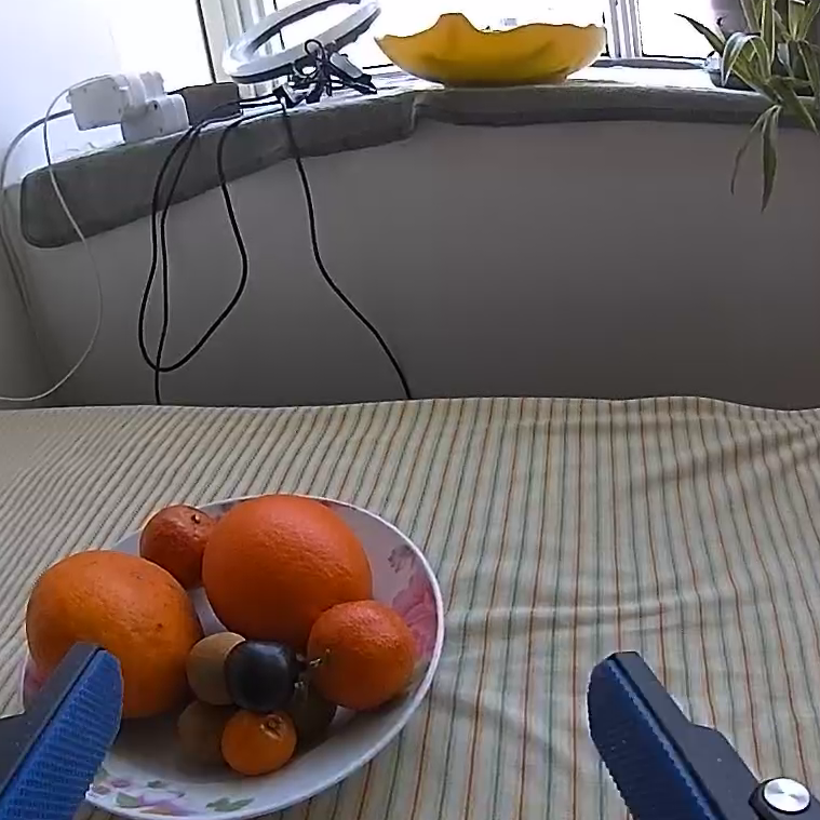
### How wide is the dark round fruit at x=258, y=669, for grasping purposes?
2.4 centimetres

